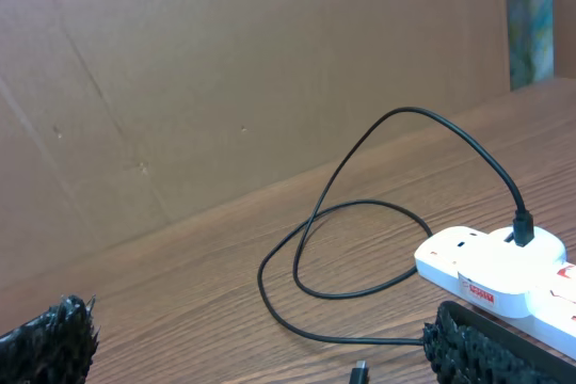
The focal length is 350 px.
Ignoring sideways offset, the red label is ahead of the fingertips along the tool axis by 13 cm.
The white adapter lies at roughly 23 cm from the camera.
